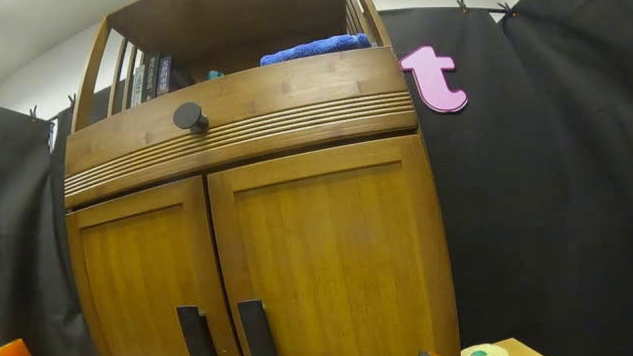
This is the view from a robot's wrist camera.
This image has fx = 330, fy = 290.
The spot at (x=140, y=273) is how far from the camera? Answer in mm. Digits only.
392
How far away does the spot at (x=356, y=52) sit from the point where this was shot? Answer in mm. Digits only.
431
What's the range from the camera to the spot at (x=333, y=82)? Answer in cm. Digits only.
42.0
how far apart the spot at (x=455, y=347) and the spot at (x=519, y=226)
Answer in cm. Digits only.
69.0
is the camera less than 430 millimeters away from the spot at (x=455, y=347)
Yes
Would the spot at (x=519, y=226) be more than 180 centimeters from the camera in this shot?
No
